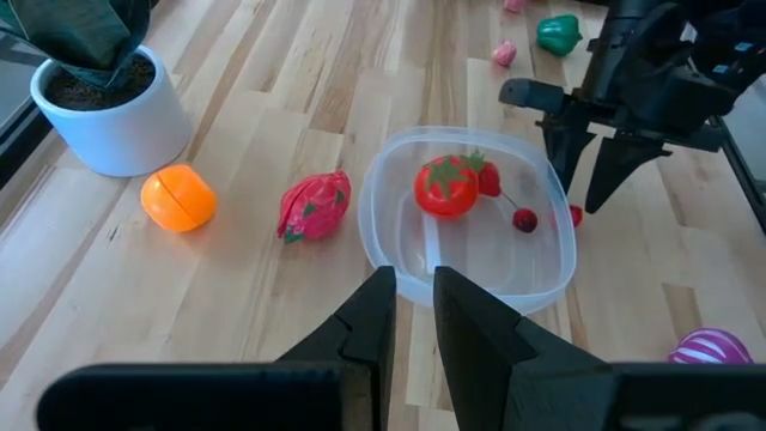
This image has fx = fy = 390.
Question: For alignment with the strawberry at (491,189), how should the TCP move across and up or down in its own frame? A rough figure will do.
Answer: 84 millimetres to the right / 38 millimetres down

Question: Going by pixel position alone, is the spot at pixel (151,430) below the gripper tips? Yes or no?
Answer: yes

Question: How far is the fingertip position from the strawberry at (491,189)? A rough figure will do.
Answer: 260 millimetres

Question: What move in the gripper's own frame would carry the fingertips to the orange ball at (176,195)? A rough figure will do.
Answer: 168 millimetres to the left / 26 millimetres down / 181 millimetres forward

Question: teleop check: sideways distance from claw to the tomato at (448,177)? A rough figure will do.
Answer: 41 millimetres to the right

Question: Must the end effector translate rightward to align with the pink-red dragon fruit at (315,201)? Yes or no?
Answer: no

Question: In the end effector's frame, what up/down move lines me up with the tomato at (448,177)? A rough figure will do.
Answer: 23 millimetres down

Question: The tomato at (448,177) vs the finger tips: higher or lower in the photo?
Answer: higher

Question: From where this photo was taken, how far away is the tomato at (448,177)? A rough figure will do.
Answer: 328 millimetres

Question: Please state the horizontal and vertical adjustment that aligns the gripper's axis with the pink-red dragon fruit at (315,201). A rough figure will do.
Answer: 66 millimetres to the left / 34 millimetres down

